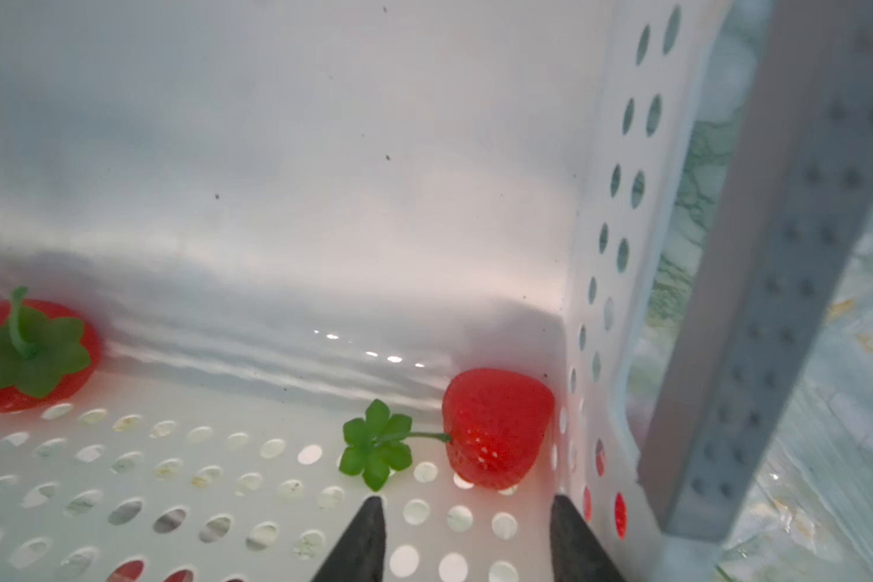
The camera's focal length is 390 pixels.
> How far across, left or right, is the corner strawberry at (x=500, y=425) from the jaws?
My estimate is 17 millimeters right.
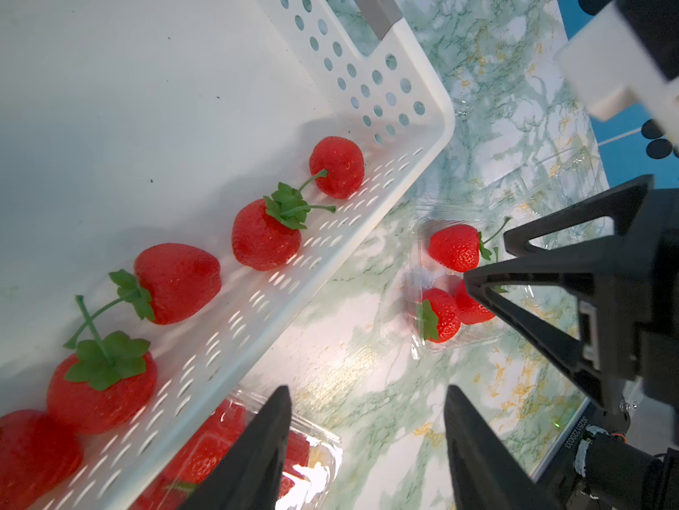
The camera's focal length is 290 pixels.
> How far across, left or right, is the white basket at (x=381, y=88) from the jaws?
My estimate is 13 millimeters right.
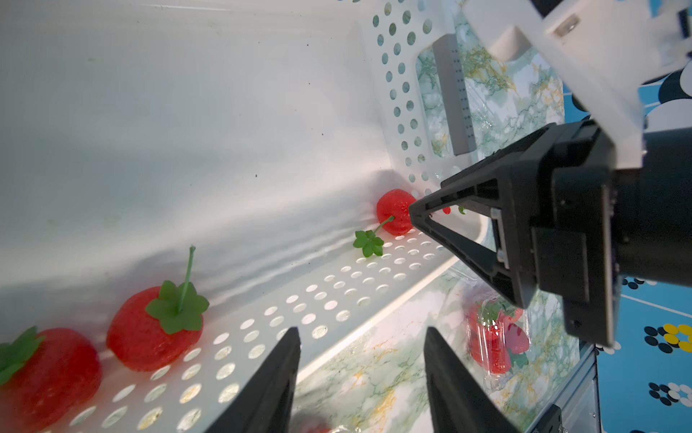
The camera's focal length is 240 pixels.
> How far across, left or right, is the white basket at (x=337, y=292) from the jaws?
My estimate is 13 millimeters left.
